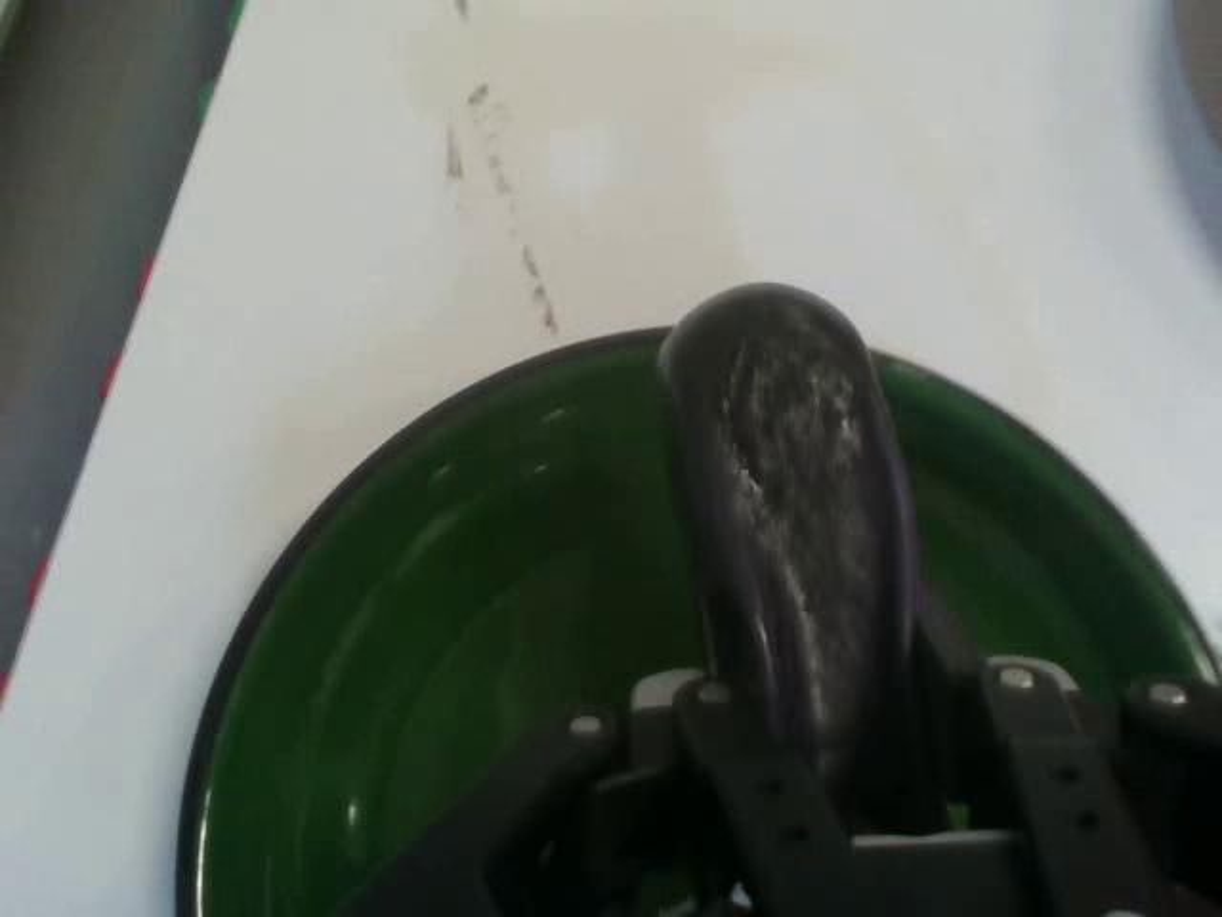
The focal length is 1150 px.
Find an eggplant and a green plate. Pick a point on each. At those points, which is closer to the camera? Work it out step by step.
Eggplant: pixel (800, 514), depth ≈ 16.5 cm
Green plate: pixel (438, 631), depth ≈ 27.5 cm
Compare the depths: 16.5 < 27.5
Answer: eggplant
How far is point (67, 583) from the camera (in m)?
0.29
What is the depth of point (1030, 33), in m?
0.34
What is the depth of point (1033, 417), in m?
0.30
